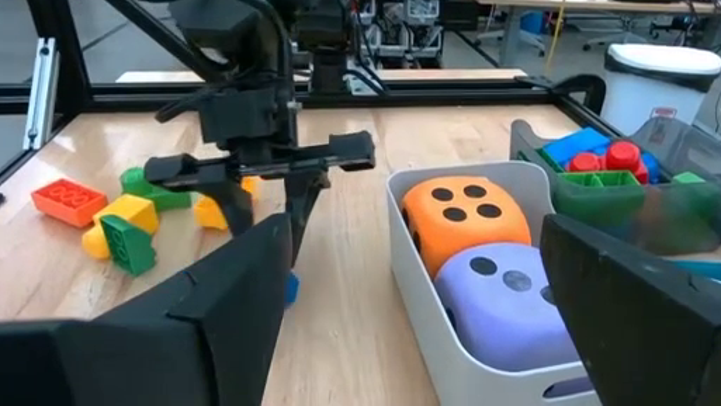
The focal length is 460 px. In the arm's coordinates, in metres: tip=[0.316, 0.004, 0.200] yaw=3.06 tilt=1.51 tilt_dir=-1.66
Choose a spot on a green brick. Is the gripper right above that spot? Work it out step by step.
Green brick: at (128, 239)
Where the gripper would land: below the image
Gap right in the image ≈ -0.204 m
Gap up in the image ≈ 0.205 m
Image right, in the arm's axes = (cos(yaw), sin(yaw)) = (cos(3.06), sin(3.06)) = (-0.997, 0.082)
Image up, in the arm's axes = (-sin(yaw), cos(yaw)) = (-0.082, -0.997)
Move = gap right × image right + gap up × image up = -0.204 × (-0.997, 0.082) + 0.205 × (-0.082, -0.997) = (0.187, -0.221) m
Goal = tip + move = (0.316, 0.004) + (0.187, -0.221) = (0.503, -0.217) m
Distance to move = √(0.187² + (-0.221)²) = 0.289 m
Lined up (within 0.02 m)? 0.289 ≥ 0.02, so no
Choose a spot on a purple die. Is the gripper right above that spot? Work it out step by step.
Purple die: at (491, 281)
Where the gripper would land: below the image
Gap right in the image ≈ 0.057 m
Gap up in the image ≈ 0.114 m
Image right, in the arm's axes = (cos(yaw), sin(yaw)) = (cos(3.06), sin(3.06)) = (-0.997, 0.082)
Image up, in the arm's axes = (-sin(yaw), cos(yaw)) = (-0.082, -0.997)
Move = gap right × image right + gap up × image up = 0.057 × (-0.997, 0.082) + 0.114 × (-0.082, -0.997) = (-0.066, -0.109) m
Goal = tip + move = (0.316, 0.004) + (-0.066, -0.109) = (0.250, -0.105) m
Distance to move = √((-0.066)² + (-0.109)²) = 0.127 m
Lined up (within 0.02 m)? 0.127 ≥ 0.02, so no
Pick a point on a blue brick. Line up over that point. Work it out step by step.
Blue brick: at (588, 139)
Where the gripper would land: below the image
Gap right in the image ≈ 0.211 m
Gap up in the image ≈ 0.342 m
Image right, in the arm's axes = (cos(yaw), sin(yaw)) = (cos(3.06), sin(3.06)) = (-0.997, 0.082)
Image up, in the arm's axes = (-sin(yaw), cos(yaw)) = (-0.082, -0.997)
Move = gap right × image right + gap up × image up = 0.211 × (-0.997, 0.082) + 0.342 × (-0.082, -0.997) = (-0.238, -0.324) m
Goal = tip + move = (0.316, 0.004) + (-0.238, -0.324) = (0.078, -0.320) m
Distance to move = √((-0.238)² + (-0.324)²) = 0.402 m
Lined up before the move (within 0.02 m)? 0.402 ≥ 0.02, so no
